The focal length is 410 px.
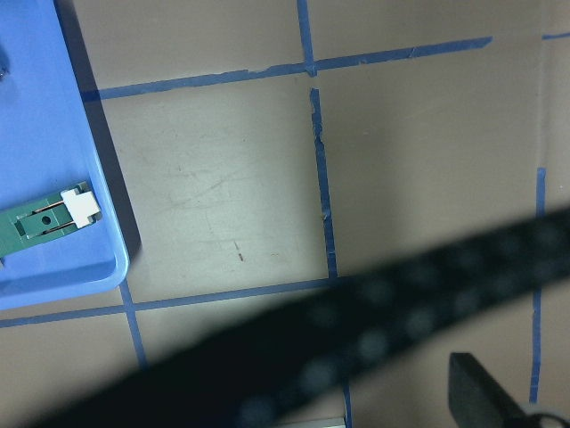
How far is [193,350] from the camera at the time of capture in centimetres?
49.9

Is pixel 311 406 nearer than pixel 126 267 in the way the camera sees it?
No

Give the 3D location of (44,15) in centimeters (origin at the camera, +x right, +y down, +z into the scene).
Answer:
(-23.4, -18.9, 39.2)

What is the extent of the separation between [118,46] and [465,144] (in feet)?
1.21

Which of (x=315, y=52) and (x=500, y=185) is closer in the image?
(x=315, y=52)

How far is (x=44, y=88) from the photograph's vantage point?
413 millimetres

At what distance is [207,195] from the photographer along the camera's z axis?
448mm

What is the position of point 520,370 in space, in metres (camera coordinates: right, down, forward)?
(0.293, 0.199, 0.519)

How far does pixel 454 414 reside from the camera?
124 millimetres

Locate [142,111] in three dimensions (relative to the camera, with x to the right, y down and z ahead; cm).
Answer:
(-15.0, -10.4, 42.3)

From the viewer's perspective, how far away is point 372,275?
479mm

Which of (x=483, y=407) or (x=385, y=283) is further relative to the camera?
(x=385, y=283)

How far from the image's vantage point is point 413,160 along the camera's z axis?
444mm

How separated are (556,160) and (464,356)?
1.361 feet

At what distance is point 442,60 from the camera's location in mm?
417

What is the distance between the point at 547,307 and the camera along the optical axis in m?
0.50

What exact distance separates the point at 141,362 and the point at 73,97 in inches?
12.31

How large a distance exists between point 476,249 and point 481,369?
0.39 metres

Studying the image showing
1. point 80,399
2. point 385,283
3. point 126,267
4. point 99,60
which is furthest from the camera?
point 80,399

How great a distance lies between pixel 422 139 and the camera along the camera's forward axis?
17.25 inches

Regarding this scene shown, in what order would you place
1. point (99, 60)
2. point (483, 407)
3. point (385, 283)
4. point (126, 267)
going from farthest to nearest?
1. point (385, 283)
2. point (126, 267)
3. point (99, 60)
4. point (483, 407)

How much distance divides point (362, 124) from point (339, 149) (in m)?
0.04

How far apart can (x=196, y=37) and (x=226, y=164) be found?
129 millimetres
